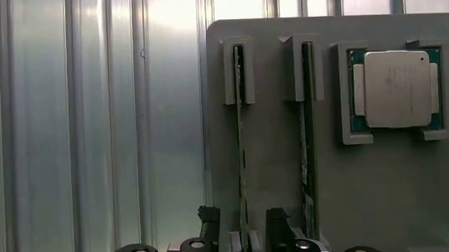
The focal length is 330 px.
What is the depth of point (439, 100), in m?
0.186
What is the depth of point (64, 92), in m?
0.196
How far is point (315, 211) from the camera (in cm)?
16.8
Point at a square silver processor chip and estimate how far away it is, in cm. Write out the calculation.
Position in the image: (396, 75)
Edges: (396, 51), (398, 127)
Size in pixels = sqrt((398 - 396)**2 + (127 - 51)**2) = 76 px
Physical size ~ 4.2 cm
Depth = focal length * physical size / size in pixels = 330 * 4.2 / 76 = 18.2 cm
